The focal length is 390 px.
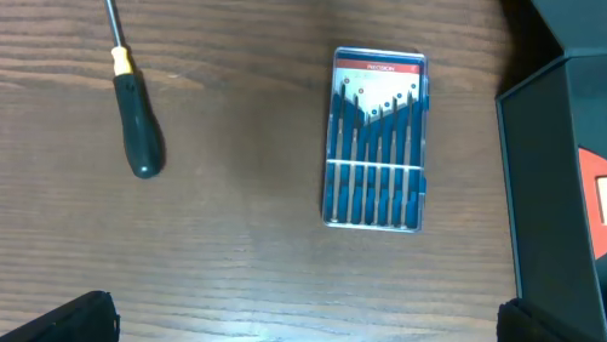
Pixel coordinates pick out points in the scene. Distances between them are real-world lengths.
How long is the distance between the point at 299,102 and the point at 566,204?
18.7 centimetres

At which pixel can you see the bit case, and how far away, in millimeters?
(374,140), 289 millimeters

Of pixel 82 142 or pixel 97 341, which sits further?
pixel 82 142

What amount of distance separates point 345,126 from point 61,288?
0.767ft

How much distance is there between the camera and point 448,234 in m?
0.288

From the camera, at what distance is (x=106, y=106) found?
297 mm

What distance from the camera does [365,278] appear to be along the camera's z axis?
0.283 meters

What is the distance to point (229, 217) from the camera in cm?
28.7

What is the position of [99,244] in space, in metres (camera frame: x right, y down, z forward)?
(-0.146, 0.053, 0.283)

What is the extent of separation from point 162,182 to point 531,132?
0.849ft

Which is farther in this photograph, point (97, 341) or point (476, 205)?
point (476, 205)

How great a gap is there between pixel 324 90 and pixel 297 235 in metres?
0.111

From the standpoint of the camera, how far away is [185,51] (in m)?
0.303

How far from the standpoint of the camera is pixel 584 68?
24.4 cm

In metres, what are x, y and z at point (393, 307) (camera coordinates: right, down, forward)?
(0.065, 0.098, 0.280)

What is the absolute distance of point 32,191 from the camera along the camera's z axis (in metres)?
0.287

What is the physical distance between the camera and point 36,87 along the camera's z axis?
298mm
